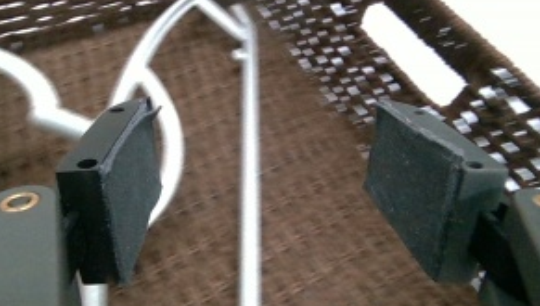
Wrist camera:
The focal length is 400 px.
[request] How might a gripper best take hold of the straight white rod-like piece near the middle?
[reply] Pinch it across its narrow width
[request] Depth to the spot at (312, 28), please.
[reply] 32.3 cm
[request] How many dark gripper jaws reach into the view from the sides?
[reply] Two
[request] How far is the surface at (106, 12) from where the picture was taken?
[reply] 32.2 cm
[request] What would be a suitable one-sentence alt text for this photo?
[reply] A robot gripper's open jaws hover over a brown woven surface with white, curved and straight rod-like pieces on it.
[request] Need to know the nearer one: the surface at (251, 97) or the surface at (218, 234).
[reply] the surface at (218, 234)
